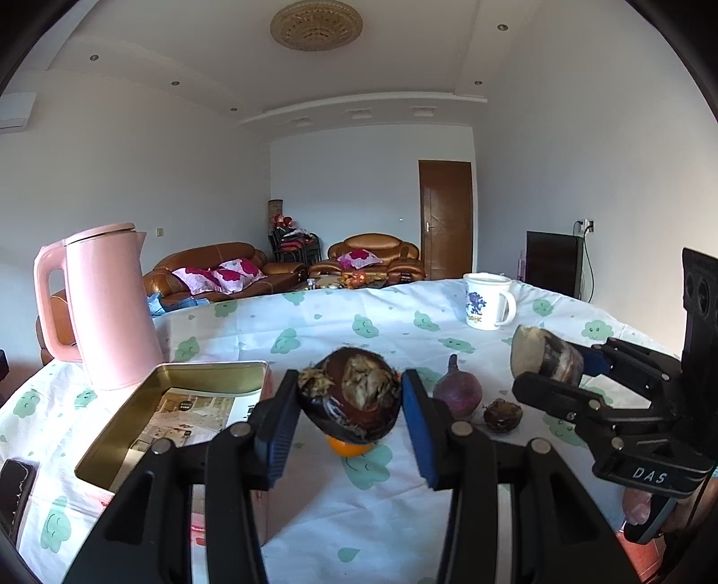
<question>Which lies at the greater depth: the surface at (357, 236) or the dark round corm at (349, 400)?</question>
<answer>the surface at (357, 236)</answer>
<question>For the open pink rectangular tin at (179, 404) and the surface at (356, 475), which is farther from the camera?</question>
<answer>the open pink rectangular tin at (179, 404)</answer>
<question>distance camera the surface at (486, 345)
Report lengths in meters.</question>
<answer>0.41m</answer>
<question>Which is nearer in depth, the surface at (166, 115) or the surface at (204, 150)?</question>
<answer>the surface at (166, 115)</answer>
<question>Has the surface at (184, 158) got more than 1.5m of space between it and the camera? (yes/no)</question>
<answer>yes</answer>
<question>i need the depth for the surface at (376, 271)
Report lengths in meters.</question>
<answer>3.45m</answer>
